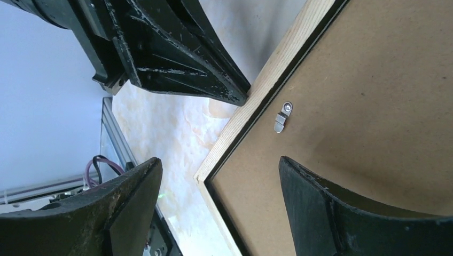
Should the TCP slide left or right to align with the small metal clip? Right
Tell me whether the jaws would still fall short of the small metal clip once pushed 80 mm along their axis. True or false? False
